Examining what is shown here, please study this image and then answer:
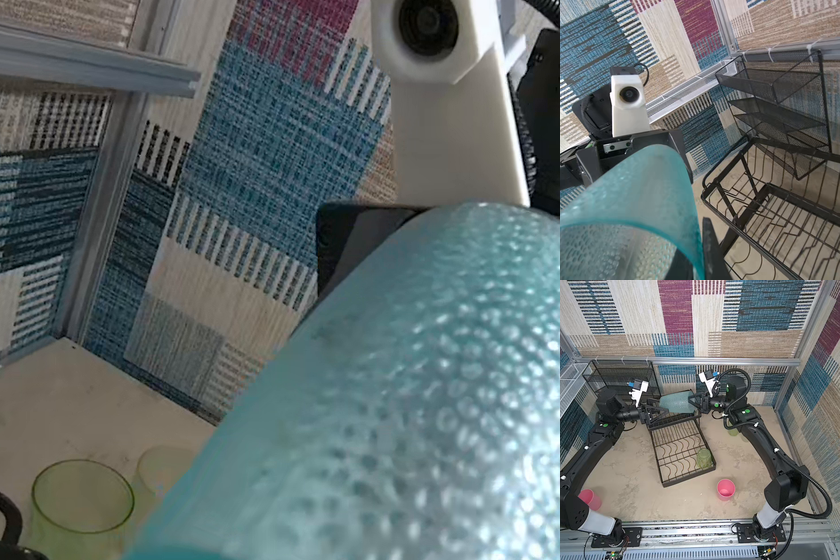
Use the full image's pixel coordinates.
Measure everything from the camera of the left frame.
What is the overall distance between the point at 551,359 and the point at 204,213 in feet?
2.45

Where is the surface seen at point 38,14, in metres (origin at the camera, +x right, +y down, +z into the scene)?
(-0.221, -0.228, 0.631)

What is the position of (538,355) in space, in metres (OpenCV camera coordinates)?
(0.043, 0.012, 0.093)

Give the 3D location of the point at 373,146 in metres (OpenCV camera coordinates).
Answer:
(0.115, -0.146, 0.729)

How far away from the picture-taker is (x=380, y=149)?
2.382 ft

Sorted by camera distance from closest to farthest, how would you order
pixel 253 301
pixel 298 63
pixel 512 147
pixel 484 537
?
1. pixel 484 537
2. pixel 512 147
3. pixel 298 63
4. pixel 253 301

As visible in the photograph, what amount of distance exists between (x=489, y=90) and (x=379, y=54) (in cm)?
3.7

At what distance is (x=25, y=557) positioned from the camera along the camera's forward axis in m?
0.28

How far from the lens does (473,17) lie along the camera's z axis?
0.18 metres

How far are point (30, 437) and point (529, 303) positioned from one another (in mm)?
692

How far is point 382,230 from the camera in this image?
197 mm

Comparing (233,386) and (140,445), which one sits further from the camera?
(233,386)

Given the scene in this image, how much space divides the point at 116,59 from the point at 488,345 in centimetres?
58.0

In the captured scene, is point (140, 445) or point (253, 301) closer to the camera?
point (140, 445)

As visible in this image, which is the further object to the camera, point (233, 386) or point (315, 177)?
point (233, 386)

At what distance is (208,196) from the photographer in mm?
815

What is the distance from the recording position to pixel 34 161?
72.8 cm

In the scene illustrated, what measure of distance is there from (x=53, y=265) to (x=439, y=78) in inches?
29.10

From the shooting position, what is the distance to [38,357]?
2.686ft

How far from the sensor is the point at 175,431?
0.79 metres

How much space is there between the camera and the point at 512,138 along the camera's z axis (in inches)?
7.86

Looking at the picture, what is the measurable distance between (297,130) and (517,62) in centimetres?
56.1

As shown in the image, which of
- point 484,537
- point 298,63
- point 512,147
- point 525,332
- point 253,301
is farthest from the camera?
point 253,301
